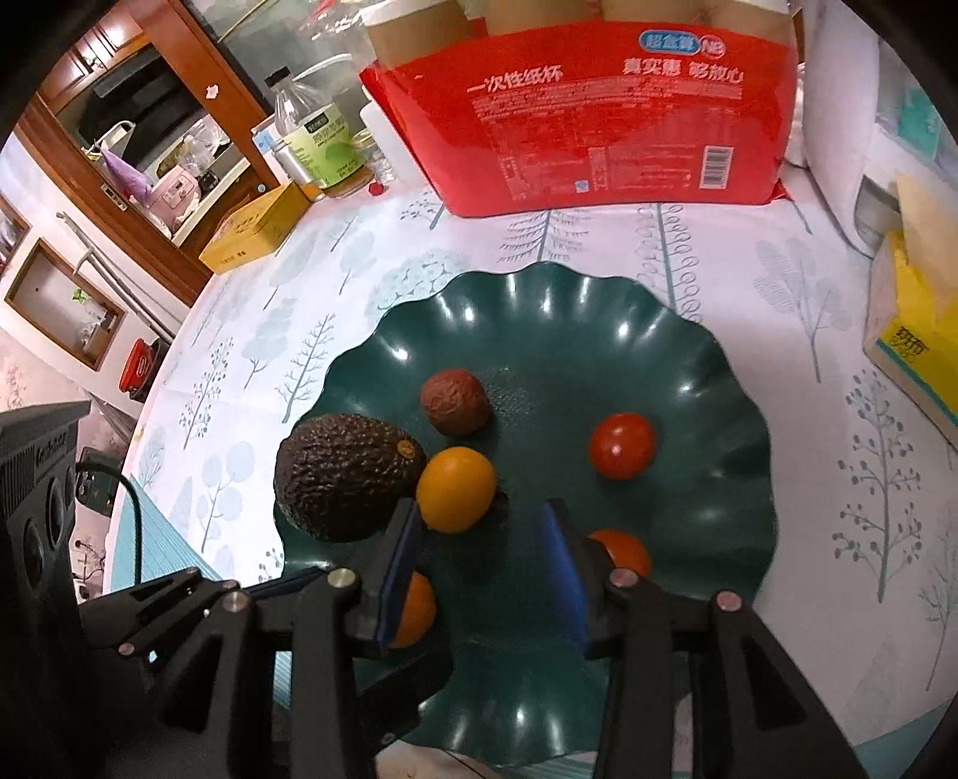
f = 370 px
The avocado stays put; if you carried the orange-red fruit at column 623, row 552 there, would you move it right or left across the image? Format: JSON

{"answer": "left"}

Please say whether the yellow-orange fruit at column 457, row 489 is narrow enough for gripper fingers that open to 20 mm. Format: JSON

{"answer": false}

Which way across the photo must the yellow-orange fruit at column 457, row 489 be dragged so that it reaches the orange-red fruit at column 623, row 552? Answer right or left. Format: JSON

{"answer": "right"}

